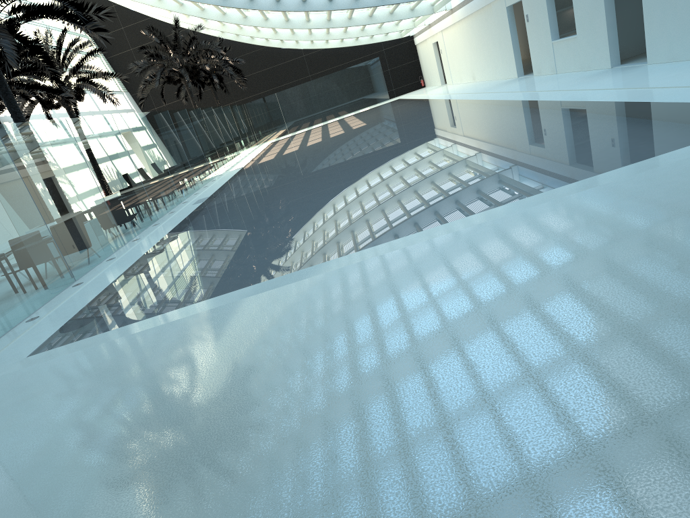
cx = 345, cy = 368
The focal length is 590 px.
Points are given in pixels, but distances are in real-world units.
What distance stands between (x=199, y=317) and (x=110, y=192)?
870cm

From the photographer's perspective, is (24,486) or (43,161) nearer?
(24,486)

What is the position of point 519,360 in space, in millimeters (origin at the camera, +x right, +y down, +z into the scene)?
(901, -41, 3039)

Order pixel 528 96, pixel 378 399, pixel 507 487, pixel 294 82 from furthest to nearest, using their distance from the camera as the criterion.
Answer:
pixel 294 82, pixel 528 96, pixel 378 399, pixel 507 487

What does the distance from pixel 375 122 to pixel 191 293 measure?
1960 cm

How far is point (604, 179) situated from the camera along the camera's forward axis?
5720mm

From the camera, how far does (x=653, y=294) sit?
127 inches

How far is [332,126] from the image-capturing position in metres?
32.1

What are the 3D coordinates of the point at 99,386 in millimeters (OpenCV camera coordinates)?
(-1994, 144, 4770)

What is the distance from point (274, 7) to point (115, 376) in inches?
836

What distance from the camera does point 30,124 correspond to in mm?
10286

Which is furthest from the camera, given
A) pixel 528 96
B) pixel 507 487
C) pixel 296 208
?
pixel 528 96

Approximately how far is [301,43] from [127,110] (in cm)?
1191

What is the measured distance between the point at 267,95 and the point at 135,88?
876 cm

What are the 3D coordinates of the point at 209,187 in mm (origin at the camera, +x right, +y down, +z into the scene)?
(-4687, -6252, 20281)

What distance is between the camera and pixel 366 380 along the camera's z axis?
3.37m

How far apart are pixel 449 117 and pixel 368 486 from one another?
1583cm

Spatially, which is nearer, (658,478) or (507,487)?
(658,478)

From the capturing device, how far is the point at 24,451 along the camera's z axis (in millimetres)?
4019

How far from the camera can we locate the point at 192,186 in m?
19.7

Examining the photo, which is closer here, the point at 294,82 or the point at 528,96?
the point at 528,96

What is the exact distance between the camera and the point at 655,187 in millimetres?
4903

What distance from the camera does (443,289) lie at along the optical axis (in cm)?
432
